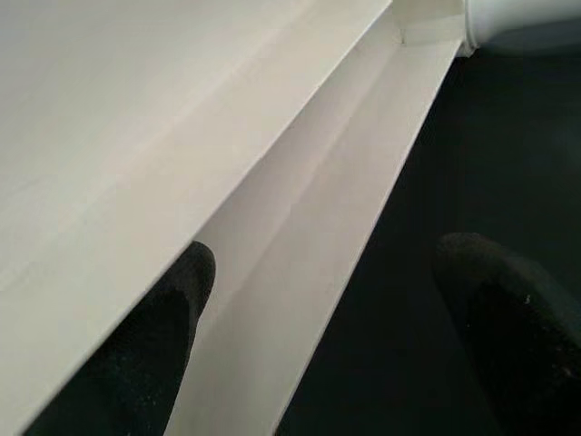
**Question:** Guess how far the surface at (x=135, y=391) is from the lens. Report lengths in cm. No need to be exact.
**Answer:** Approx. 6 cm.

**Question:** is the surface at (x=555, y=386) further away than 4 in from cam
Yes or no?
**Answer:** No.

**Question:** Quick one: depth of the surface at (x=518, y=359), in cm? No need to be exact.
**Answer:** Approx. 7 cm.

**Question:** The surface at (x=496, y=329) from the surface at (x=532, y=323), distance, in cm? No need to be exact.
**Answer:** Approx. 1 cm.

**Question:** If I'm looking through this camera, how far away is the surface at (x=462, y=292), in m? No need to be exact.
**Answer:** Approx. 0.08 m.

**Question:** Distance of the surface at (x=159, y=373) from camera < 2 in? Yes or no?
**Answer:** No.

